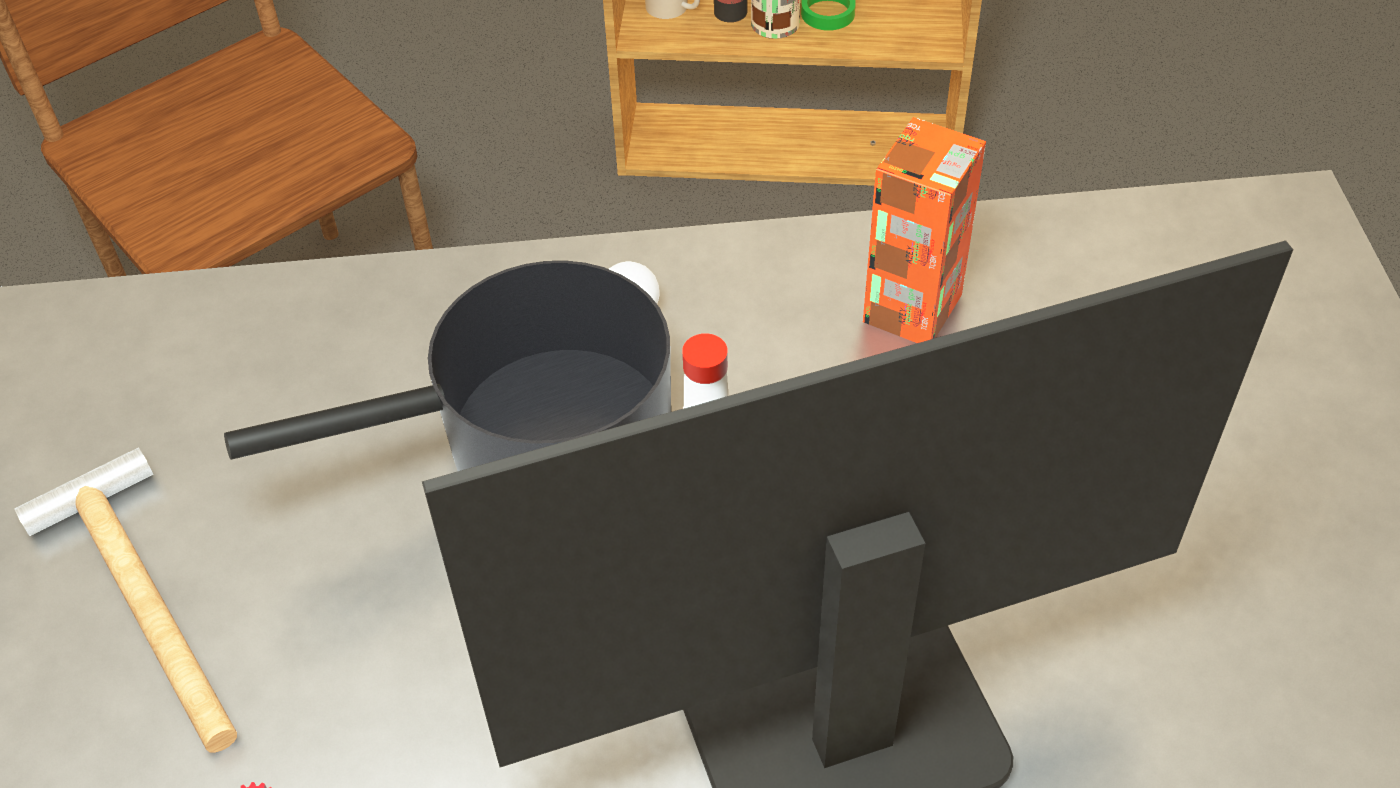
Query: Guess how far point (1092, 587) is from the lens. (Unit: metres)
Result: 1.26 meters.
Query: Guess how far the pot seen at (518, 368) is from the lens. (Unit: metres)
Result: 1.41 meters.
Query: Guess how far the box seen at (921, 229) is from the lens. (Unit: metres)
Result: 1.32 meters.
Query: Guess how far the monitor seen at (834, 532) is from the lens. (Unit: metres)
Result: 0.96 meters.
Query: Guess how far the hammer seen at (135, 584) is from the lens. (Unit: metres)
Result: 1.25 meters.
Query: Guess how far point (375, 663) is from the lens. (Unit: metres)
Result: 1.23 meters.
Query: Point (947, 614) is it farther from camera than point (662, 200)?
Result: No.
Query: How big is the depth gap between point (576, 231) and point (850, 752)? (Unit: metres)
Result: 1.71 meters.
